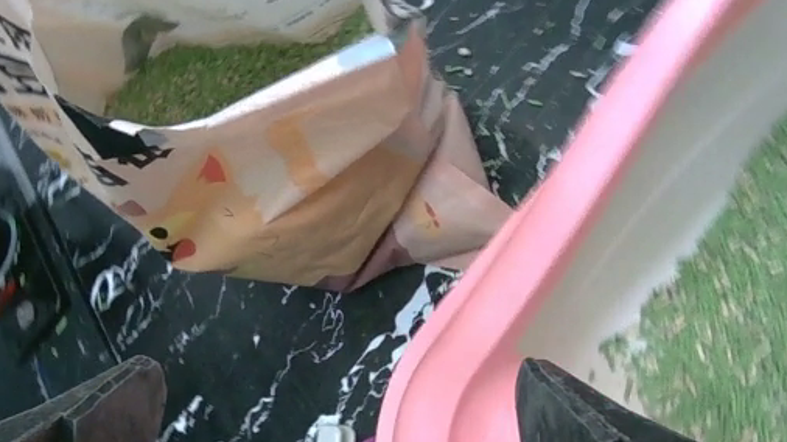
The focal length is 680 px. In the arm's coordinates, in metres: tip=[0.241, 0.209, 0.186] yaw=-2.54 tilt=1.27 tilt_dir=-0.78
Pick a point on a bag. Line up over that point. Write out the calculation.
Bag: at (308, 189)
Where the gripper would land: (465, 418)
Offset right in the picture ≈ -0.061 m
Offset up in the picture ≈ 0.097 m
Picture right, in the arm's axes = (cos(yaw), sin(yaw)) = (cos(-2.54), sin(-2.54)) = (-0.824, -0.566)
Picture up, in the arm's axes = (-sin(yaw), cos(yaw)) = (0.566, -0.824)
Move = offset right × picture right + offset up × picture up = -0.061 × (-0.824, -0.566) + 0.097 × (0.566, -0.824) = (0.105, -0.045) m
Target = tip + move = (0.241, 0.209) + (0.105, -0.045) = (0.346, 0.164) m
Distance to move = √(0.105² + (-0.045)²) = 0.114 m
Already lined up (within 0.02 m)? 0.114 ≥ 0.02, so no
